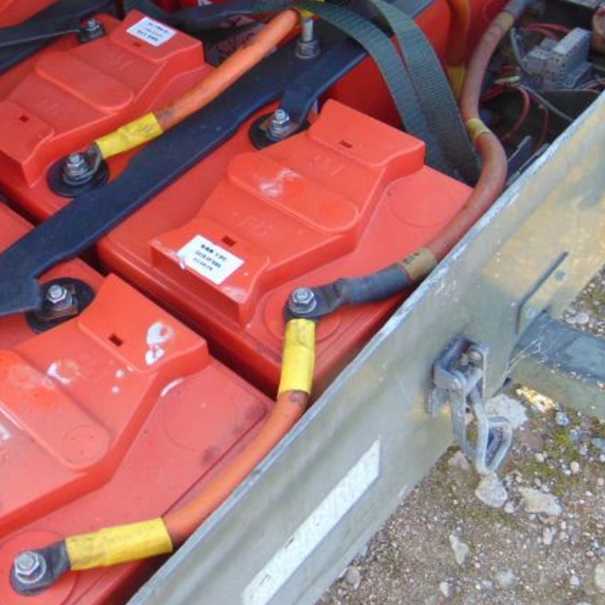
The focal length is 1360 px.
<question>how wide the red battery top cover at <285, 232> is (centimetres)?</question>
<answer>20.0 cm</answer>
<question>I want to know how far the orange electrical cable at <230, 69> is from the yellow cable sleeve at <119, 545>. In centimetres, please.</question>
<answer>45.2 cm</answer>
<question>From this vantage point, how far off is the black nylon strap at <431, 91> (centimetres)?</question>
<answer>117.7 cm</answer>
<question>The yellow cable sleeve at <119, 545> — how wide is it in reality (centimetres)?</question>
<answer>2.4 cm</answer>
